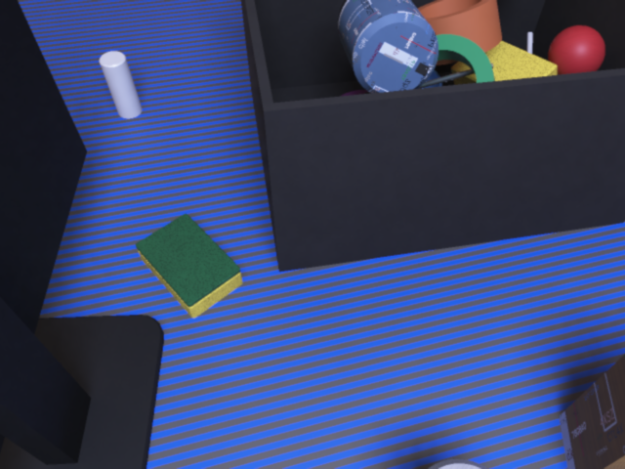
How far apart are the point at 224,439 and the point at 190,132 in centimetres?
38.9

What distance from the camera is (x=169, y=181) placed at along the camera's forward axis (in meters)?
0.668

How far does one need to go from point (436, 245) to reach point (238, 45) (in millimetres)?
439

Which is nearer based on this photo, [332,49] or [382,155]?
[382,155]

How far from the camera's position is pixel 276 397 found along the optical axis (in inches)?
20.14

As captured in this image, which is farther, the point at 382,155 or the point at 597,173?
the point at 597,173

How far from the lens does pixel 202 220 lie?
0.633 metres

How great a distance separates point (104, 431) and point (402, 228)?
33.0 centimetres

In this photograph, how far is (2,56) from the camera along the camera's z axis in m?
0.423

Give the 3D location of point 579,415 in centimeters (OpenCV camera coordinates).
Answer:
(22.2, 15.1, 45.4)

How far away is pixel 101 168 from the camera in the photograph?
680 mm

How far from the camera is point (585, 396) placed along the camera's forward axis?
1.463ft

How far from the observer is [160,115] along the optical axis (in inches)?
28.93

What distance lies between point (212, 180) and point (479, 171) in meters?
0.316

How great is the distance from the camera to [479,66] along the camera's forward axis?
54.2 centimetres

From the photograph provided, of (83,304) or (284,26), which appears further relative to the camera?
(284,26)

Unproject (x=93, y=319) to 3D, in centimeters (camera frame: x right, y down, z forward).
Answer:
(-21.0, 8.2, 54.9)
